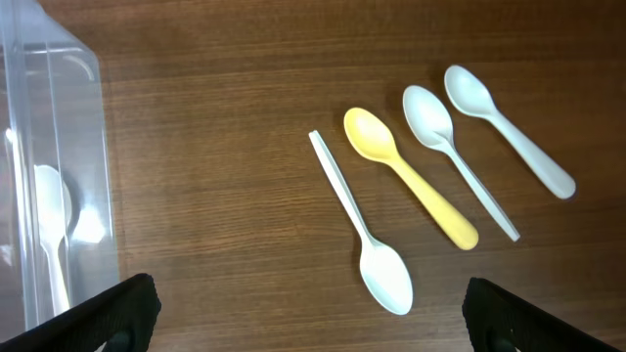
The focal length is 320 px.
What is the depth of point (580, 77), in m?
0.296
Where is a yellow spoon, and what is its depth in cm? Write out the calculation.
Location: (370, 136)
Opposite edges: (346, 113), (476, 244)
Span in pixels = √((476 - 346)² + (244 - 113)²) = 185 px
True span ≈ 16.0 cm
Distance from the camera = focal length × true span / span in pixels = 320 × 16.0 / 185 = 27.7 cm
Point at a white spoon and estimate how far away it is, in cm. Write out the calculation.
Location: (383, 269)
Opposite edges: (313, 131), (404, 314)
Span in pixels = √((404 - 313)² + (314 - 131)²) = 204 px
True span ≈ 17.0 cm
Distance from the camera = focal length × true span / span in pixels = 320 × 17.0 / 204 = 26.7 cm
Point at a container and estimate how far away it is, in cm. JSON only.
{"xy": [53, 136], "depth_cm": 25.9}
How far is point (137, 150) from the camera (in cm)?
26.4
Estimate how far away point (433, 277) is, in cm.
27.6
